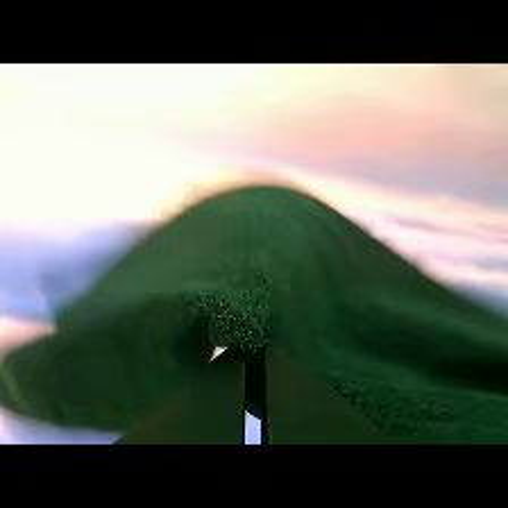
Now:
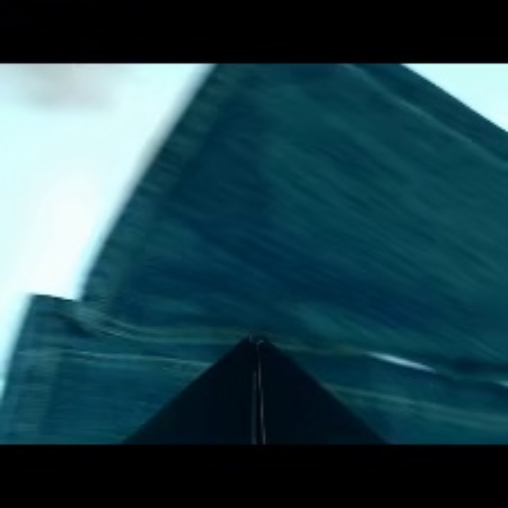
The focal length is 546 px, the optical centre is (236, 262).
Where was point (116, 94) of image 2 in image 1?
out of view
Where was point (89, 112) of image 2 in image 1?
out of view
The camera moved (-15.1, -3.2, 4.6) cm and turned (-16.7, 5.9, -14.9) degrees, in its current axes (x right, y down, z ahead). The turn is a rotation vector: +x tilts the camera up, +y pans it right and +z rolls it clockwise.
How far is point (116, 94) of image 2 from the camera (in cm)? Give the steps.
Match in image 1: out of view, so can't triangulate
Depth by eye ~ 31.6 cm
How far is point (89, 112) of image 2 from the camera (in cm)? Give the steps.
Match in image 1: out of view, so can't triangulate
Depth by eye ~ 31.4 cm
